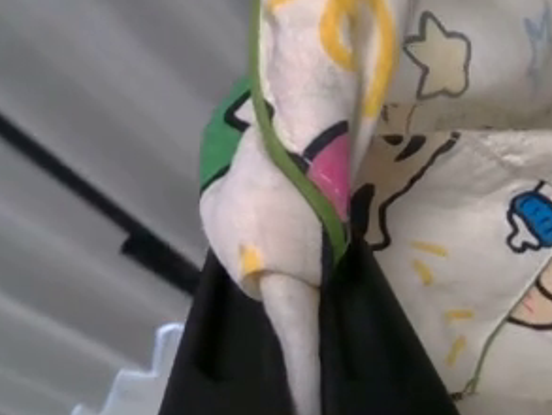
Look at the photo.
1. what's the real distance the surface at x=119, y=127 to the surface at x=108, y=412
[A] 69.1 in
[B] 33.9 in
[B]
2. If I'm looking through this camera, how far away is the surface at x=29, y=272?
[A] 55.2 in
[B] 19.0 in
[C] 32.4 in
[A]
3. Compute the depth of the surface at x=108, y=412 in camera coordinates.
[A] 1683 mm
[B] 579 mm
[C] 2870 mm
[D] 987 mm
[A]
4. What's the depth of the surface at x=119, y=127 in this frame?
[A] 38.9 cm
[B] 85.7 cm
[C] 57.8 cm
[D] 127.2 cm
[D]
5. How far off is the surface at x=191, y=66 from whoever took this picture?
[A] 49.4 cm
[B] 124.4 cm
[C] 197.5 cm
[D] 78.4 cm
[B]
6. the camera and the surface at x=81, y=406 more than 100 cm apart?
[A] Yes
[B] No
[A]
